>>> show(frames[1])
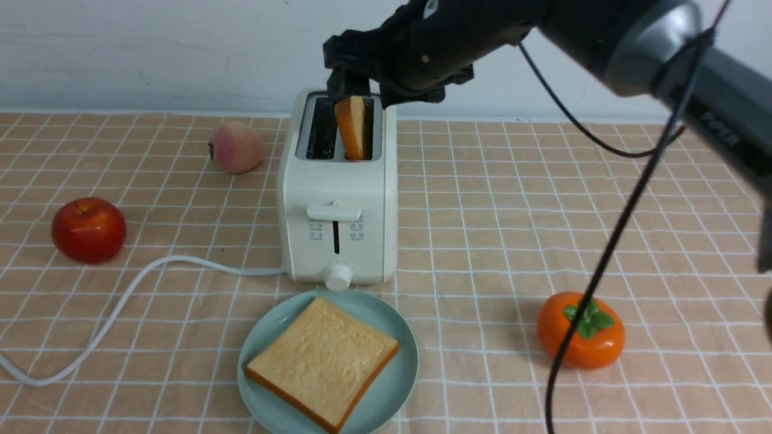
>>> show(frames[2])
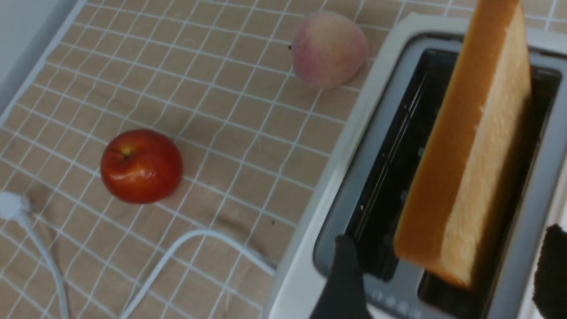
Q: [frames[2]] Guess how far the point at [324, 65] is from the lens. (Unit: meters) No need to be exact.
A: About 0.39 m.
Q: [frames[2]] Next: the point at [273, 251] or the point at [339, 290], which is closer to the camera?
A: The point at [339, 290] is the nearer one.
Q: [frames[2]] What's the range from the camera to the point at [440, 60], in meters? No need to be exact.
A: I'd estimate 0.23 m.
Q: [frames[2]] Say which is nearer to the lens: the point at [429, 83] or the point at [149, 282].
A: Closer: the point at [429, 83]
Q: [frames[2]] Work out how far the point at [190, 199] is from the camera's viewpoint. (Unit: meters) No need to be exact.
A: I'd estimate 0.46 m.
